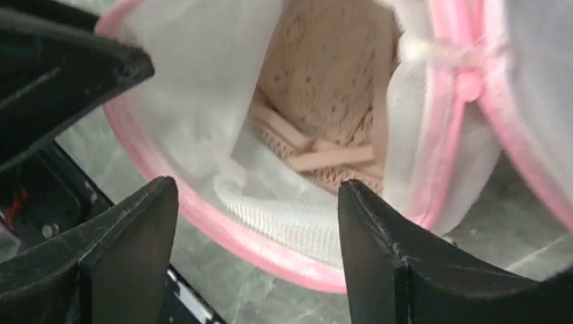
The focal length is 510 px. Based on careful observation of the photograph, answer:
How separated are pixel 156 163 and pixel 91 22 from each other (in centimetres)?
7.3

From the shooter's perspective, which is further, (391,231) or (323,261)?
(323,261)

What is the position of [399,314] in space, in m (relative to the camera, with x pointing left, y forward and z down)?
(-0.016, 0.074, 0.022)

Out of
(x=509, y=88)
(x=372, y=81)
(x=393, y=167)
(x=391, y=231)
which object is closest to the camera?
(x=391, y=231)

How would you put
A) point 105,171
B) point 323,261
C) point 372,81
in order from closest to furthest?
point 323,261
point 372,81
point 105,171

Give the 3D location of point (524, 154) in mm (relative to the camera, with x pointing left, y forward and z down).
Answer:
(-85, 183, -3)

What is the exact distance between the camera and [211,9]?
23.3 centimetres

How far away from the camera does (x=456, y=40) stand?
184 mm

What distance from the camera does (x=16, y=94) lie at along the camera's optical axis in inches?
7.68

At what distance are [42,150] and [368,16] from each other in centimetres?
30.4

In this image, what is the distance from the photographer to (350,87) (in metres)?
0.262

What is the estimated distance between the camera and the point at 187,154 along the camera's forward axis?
25.5cm

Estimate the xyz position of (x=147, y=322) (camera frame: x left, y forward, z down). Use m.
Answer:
(0.031, 0.115, 0.035)

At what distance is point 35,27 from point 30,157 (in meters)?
0.268

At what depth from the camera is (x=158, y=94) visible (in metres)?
0.249

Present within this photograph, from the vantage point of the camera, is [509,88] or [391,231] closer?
[391,231]

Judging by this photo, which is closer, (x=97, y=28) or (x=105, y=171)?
(x=97, y=28)

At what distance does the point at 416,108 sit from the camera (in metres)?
0.187

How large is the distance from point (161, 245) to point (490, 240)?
0.193m

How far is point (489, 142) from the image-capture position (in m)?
0.193

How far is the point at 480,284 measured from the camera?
0.230 feet

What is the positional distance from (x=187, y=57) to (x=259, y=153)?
0.208 feet
